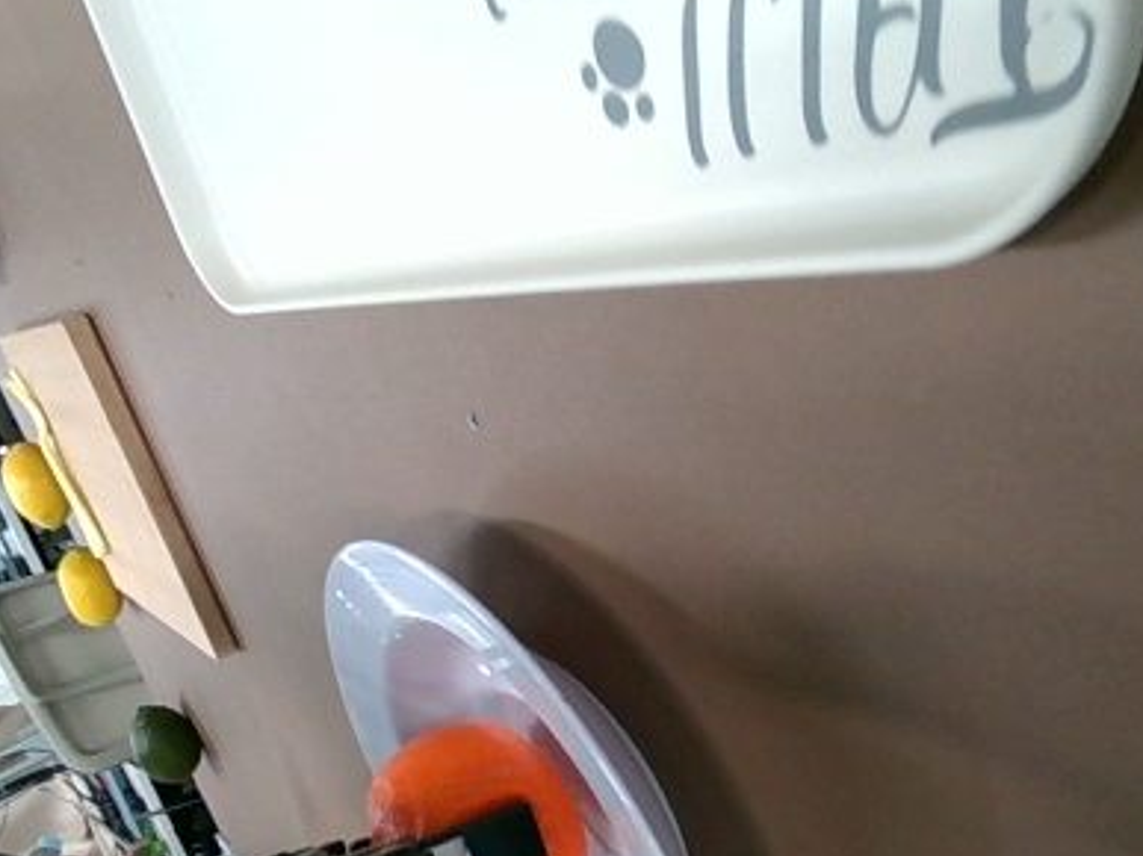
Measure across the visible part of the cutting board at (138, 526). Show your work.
Real span ≈ 24.0 cm
Endpoints: (42, 326), (196, 645)
Span in the image = sqrt((196 - 42)^2 + (645 - 326)^2) = 354 px
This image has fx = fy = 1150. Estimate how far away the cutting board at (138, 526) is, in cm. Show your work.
Distance = focal length * real span / span in the image = 1150 * 24.0 / 354 = 78.0 cm
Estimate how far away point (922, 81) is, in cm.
16.3
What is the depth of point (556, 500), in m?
0.317
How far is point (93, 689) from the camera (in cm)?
210.9
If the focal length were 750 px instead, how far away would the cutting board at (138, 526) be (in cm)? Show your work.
Distance = focal length * real span / span in the image = 750 * 24.0 / 354 = 50.8 cm
